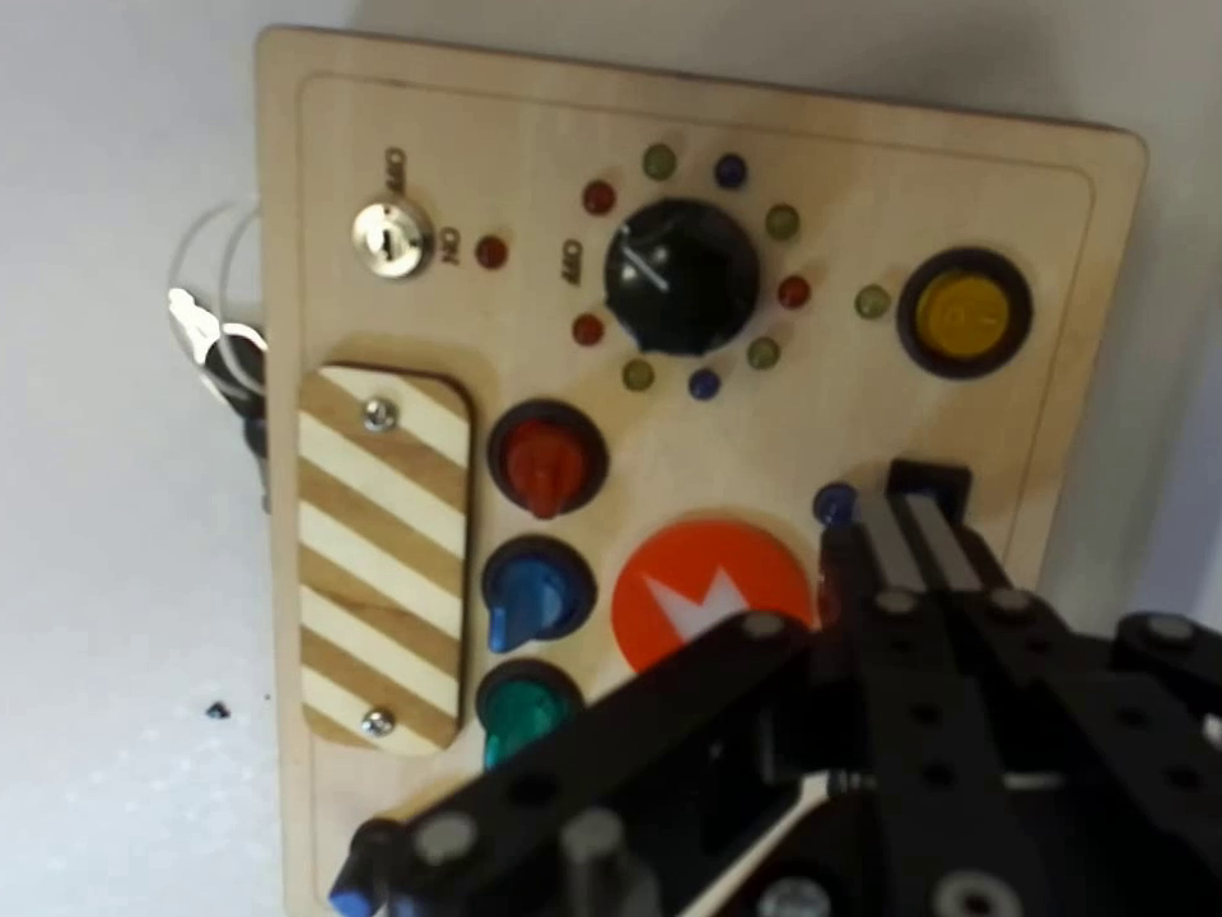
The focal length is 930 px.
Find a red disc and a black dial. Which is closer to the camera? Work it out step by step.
Red disc: at (700, 594), depth ≈ 18.1 cm
Black dial: at (681, 275), depth ≈ 15.4 cm
Comparison: 15.4 < 18.1
Closer to the camera: black dial
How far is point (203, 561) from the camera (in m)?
0.221
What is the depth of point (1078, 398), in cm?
16.7
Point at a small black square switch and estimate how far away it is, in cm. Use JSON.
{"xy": [923, 475], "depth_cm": 17.1}
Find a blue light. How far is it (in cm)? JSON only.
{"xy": [836, 504], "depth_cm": 17.5}
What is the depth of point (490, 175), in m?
0.159
